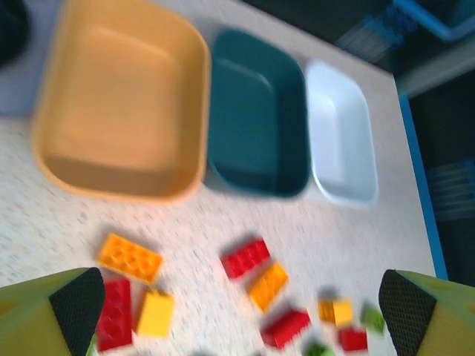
Pushing the yellow lego located at (x=122, y=256) from its left side in the image, would it travel toward the middle or the edge of the photo? -> The middle.
Measured horizontally, which side edge of the photo is a longer distance from the yellow lego located at (x=122, y=256): right or left? -> Right.
